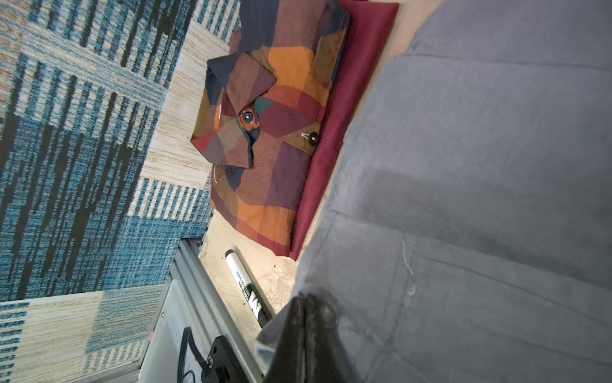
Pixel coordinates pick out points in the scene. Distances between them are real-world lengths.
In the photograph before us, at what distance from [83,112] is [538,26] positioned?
0.484 m

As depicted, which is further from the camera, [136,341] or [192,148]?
[136,341]

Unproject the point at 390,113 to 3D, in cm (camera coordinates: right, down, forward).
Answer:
(7.4, -5.9, 18.1)

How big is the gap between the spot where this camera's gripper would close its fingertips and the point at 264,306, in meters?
0.187

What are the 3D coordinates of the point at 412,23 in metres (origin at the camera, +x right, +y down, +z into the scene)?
(0.103, -0.146, 0.202)

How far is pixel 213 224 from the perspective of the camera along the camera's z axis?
37.5 centimetres

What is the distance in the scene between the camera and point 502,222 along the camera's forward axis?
13.3 centimetres

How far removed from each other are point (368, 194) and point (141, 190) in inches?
15.29

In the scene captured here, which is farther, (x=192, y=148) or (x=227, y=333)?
(x=192, y=148)

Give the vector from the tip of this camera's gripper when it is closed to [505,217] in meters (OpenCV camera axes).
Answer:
(0.127, -0.034, 0.039)

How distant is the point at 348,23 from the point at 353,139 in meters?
0.110

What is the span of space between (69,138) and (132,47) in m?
0.146

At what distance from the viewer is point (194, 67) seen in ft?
1.183

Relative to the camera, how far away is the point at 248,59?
0.251m

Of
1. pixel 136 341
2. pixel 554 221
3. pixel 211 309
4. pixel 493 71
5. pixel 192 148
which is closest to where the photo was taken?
pixel 554 221

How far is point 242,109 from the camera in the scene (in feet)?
0.803

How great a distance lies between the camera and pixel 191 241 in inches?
18.03

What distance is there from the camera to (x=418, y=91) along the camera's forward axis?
0.567 ft

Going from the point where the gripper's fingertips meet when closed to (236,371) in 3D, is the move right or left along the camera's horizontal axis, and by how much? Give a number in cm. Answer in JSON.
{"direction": "left", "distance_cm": 8.2}

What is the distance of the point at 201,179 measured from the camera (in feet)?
1.434

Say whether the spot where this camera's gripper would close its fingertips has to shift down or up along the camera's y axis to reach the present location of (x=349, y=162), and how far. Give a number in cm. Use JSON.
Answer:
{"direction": "up", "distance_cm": 7.2}

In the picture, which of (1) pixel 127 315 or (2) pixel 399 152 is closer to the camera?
(2) pixel 399 152

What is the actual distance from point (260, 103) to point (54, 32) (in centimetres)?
27.1

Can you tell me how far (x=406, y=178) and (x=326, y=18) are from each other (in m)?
0.153

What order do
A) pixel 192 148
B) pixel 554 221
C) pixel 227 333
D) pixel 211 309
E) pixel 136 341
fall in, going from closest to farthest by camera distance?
pixel 554 221
pixel 227 333
pixel 211 309
pixel 192 148
pixel 136 341

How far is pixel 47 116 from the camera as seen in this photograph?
27.6 cm

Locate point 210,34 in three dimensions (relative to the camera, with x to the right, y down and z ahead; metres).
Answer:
(-0.154, -0.242, 0.359)
